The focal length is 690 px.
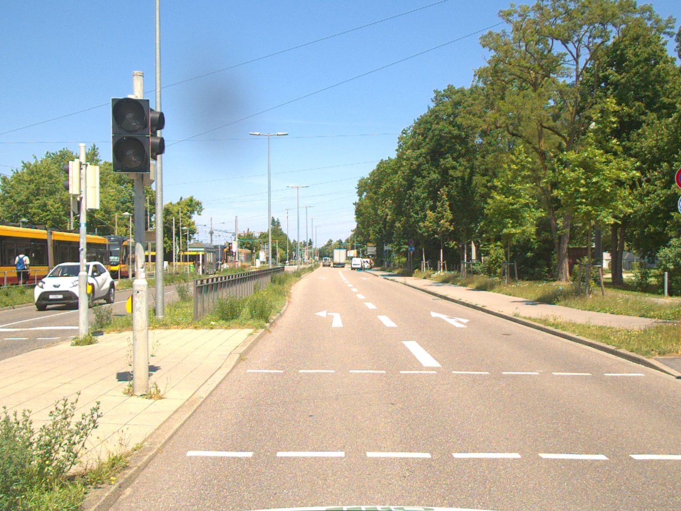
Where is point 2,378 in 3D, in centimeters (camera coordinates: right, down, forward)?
(-413, 144, 844)

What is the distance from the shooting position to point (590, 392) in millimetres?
8049

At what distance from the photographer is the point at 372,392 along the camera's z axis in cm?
792

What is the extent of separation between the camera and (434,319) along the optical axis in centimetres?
1779

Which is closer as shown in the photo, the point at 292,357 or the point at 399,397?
the point at 399,397

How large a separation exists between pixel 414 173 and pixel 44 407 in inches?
2184

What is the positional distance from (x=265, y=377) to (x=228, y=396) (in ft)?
4.50

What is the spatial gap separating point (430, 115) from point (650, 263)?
115ft

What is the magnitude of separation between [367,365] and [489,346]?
3042mm

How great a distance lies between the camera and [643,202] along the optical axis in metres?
32.7

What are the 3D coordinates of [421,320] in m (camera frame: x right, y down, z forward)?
(2.03, 1.57, 17.30)

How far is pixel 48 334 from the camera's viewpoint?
48.9 feet

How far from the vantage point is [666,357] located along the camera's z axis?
10.3 m

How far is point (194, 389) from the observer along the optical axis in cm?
784

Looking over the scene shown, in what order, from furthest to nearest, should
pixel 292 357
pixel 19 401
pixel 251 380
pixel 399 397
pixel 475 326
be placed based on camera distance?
pixel 475 326 → pixel 292 357 → pixel 251 380 → pixel 399 397 → pixel 19 401

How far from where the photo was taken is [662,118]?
3602cm

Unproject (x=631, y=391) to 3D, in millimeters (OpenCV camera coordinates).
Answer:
(3439, 1539, 8119)

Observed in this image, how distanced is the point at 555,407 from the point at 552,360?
137 inches

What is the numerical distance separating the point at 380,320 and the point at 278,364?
7.51m

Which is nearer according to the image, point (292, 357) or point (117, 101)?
point (117, 101)

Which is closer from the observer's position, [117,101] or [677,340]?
[117,101]

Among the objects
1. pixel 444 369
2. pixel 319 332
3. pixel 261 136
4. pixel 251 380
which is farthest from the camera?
pixel 261 136

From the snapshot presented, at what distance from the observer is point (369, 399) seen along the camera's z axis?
764 cm
